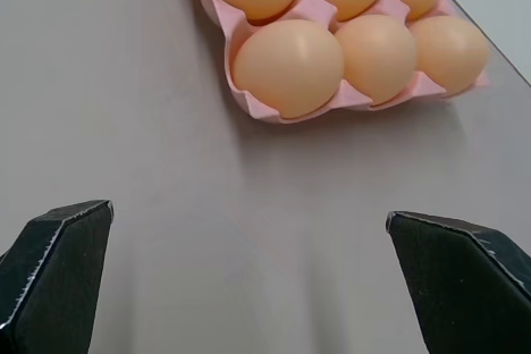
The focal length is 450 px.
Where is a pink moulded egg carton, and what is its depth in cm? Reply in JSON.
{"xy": [309, 6], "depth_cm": 19.4}
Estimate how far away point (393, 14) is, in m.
0.210
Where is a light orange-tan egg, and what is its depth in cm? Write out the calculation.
Position in the image: (452, 45)
Endpoints: (416, 21), (478, 74)
Size in the image = sqrt((478 - 416)^2 + (74 - 21)^2) = 82 px
True size: about 3.8 cm
Distance = focal length * true size / size in the image = 450 * 3.8 / 82 = 20.9 cm
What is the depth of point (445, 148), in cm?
23.1
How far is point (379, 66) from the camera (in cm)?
18.6
